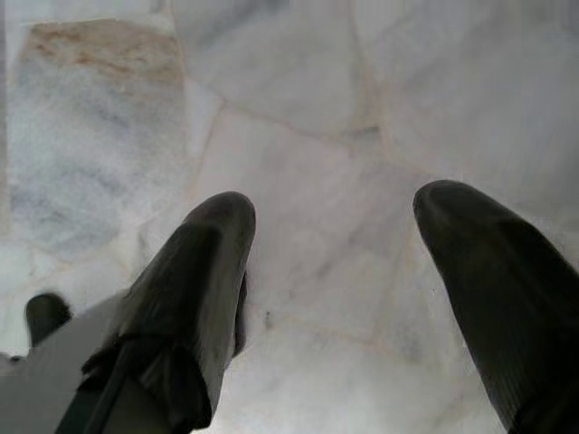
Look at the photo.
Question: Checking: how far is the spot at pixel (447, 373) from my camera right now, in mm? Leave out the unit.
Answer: 627

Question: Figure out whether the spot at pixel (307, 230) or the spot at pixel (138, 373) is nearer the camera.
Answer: spot at pixel (138, 373)

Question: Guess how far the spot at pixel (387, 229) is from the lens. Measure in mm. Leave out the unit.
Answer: 641

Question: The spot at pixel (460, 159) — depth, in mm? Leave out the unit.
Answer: 648

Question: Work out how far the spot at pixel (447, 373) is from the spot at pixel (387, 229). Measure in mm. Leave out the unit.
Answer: 267

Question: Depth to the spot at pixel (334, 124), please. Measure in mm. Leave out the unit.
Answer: 654

